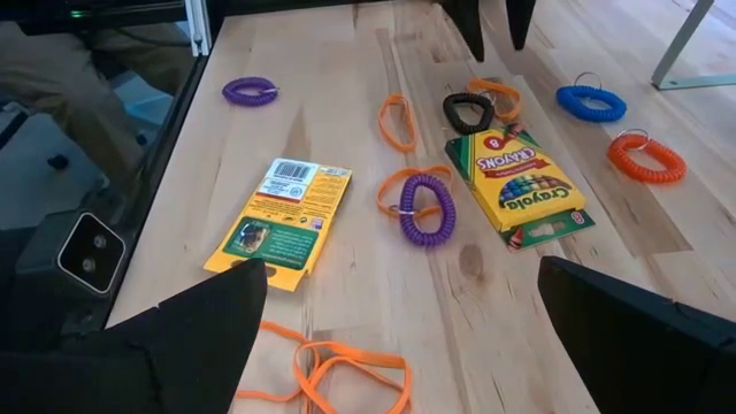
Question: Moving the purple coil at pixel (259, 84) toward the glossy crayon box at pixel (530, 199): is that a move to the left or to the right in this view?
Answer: right

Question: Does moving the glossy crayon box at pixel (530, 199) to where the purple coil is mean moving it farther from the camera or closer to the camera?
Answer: farther

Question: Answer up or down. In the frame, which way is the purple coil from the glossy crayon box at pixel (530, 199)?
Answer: up

